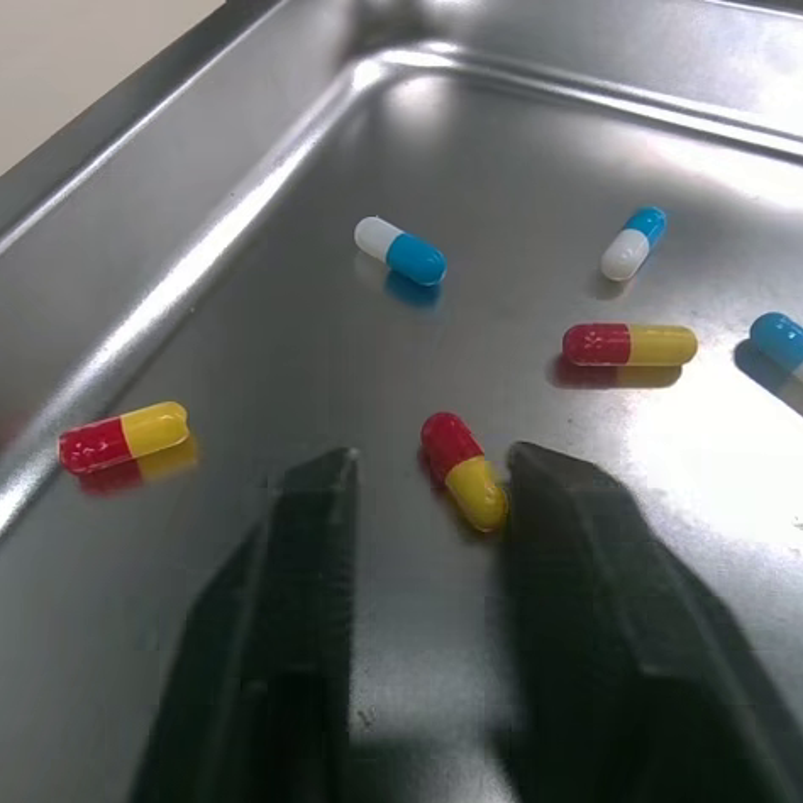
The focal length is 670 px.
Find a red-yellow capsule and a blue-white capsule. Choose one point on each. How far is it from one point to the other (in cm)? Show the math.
Red-yellow capsule: at (110, 441), depth ≈ 10.3 cm
Blue-white capsule: at (378, 238), depth ≈ 13.0 cm
Gap across the image ≈ 5.6 cm
Depth gap = 13.0 − 10.3 = 2.7 cm
Straight-line distance = √(gap across the image² + depth gap²) = √(5.6² + 2.7²) = 6.2 cm
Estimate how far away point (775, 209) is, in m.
0.143
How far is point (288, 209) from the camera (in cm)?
14.0
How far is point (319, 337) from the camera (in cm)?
11.9
